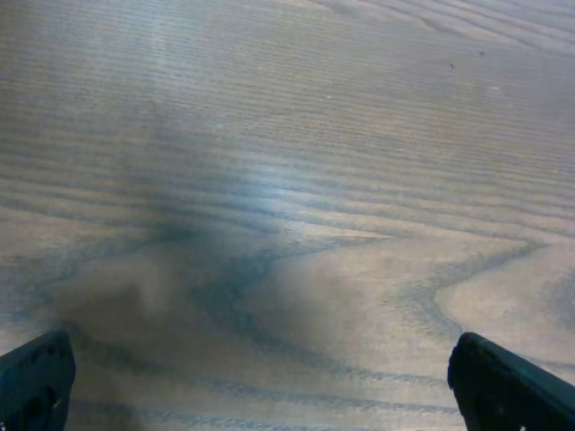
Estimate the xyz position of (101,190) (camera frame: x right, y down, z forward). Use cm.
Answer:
(-9.4, -1.2, 19.0)

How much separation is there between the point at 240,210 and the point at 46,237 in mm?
95

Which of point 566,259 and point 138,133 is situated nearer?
point 138,133

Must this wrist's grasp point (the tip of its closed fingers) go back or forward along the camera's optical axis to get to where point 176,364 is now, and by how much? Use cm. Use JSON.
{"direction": "forward", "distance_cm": 7.5}

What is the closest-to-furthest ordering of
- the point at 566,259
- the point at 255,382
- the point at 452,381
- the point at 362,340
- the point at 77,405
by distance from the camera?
the point at 452,381 < the point at 77,405 < the point at 255,382 < the point at 362,340 < the point at 566,259

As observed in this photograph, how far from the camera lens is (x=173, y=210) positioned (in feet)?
0.65

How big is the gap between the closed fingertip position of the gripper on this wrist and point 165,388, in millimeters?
93

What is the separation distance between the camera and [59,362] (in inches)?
3.44

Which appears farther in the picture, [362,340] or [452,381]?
[362,340]

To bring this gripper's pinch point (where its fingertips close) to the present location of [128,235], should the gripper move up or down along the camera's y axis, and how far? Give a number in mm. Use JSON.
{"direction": "up", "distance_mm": 24}

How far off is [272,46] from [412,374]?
21.8 centimetres

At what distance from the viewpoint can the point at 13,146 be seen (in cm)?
18.6

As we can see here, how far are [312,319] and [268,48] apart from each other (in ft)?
0.58

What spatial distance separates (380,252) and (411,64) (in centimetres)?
15.6

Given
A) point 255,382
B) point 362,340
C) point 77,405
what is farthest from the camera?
point 362,340

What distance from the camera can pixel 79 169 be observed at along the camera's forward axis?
0.628ft

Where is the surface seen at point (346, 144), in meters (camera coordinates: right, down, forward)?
(0.037, -0.045, 0.247)

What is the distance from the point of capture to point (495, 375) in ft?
0.26

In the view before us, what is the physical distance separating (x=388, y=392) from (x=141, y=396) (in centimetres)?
11.6

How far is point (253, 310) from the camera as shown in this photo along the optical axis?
0.620ft

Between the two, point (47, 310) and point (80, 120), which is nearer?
point (47, 310)

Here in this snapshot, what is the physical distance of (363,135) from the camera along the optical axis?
253mm

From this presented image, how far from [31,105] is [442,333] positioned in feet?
0.82

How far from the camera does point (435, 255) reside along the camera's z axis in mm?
232

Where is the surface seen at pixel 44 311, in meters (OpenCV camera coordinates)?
(-0.106, 0.042, 0.162)

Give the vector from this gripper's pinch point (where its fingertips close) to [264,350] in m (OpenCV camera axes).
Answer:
(-0.003, 0.030, 0.088)

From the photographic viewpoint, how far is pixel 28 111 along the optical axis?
19.6cm
